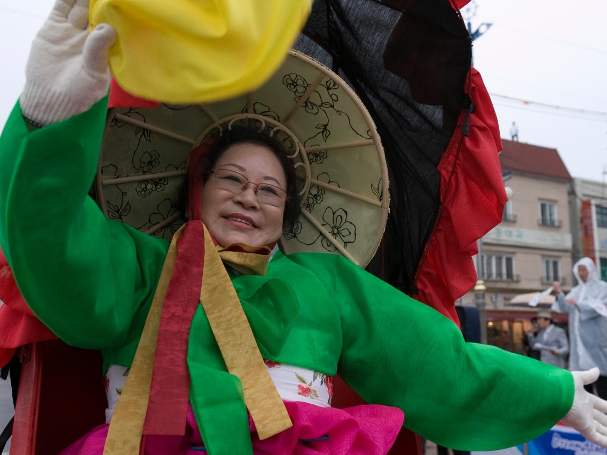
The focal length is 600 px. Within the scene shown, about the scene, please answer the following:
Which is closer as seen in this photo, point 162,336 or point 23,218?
point 23,218

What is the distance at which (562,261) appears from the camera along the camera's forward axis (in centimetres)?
2553

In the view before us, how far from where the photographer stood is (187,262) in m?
1.48

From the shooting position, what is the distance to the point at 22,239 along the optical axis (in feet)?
3.47

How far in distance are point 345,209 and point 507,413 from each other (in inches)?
32.0

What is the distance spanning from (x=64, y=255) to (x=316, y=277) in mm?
788

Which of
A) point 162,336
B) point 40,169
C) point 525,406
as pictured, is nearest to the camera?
point 40,169

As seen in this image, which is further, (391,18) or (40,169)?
(391,18)

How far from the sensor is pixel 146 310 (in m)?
1.50

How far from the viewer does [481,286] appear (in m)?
12.9

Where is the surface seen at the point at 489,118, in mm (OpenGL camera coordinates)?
(564, 331, -1819)

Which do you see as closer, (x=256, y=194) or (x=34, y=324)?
(x=34, y=324)

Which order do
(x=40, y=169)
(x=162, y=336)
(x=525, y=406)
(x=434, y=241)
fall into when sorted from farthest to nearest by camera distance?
(x=434, y=241) → (x=525, y=406) → (x=162, y=336) → (x=40, y=169)

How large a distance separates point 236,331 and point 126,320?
26 centimetres

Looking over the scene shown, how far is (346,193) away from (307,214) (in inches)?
6.3

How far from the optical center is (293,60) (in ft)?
5.98

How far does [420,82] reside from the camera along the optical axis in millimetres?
1801

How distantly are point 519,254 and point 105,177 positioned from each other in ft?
80.9

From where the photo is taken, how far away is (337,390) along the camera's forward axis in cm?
194

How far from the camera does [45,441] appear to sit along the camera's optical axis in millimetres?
1576

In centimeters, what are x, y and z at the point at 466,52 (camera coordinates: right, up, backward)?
(46, 50, -169)

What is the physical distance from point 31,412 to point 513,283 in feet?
80.5

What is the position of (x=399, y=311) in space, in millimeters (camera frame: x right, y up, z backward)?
(275, -242, -1717)
